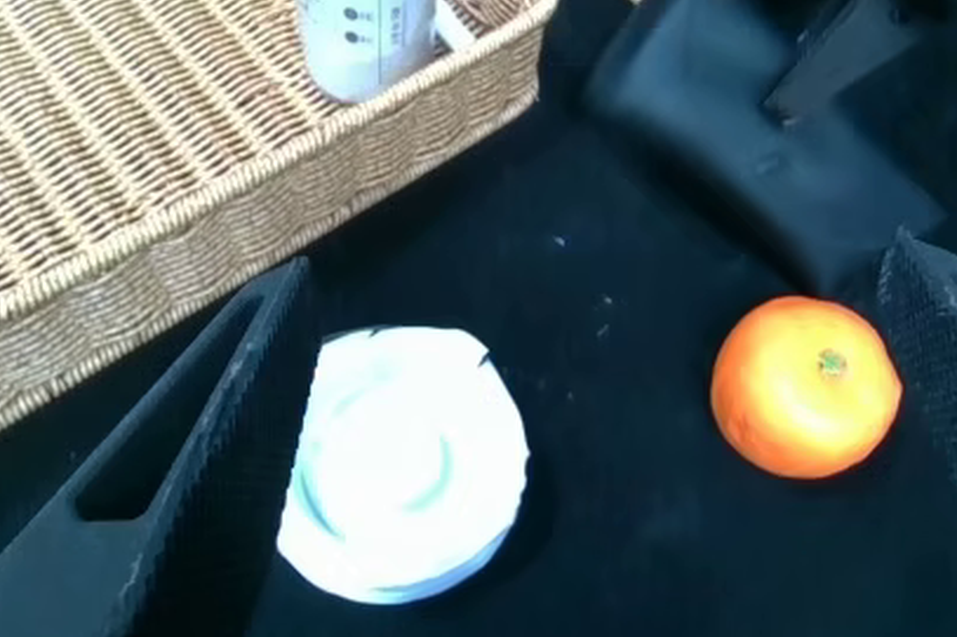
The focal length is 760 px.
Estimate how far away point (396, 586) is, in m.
0.26
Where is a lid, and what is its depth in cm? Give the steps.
Position in the image: (403, 464)
Edges: (380, 603), (443, 330)
Span in pixels = √((443 - 380)² + (603 - 330)²) = 280 px
Actual span ≈ 10.2 cm
Distance = focal length · actual span / span in pixels = 760 · 10.2 / 280 = 27.7 cm
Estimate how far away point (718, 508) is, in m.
0.32
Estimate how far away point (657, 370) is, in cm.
34.2
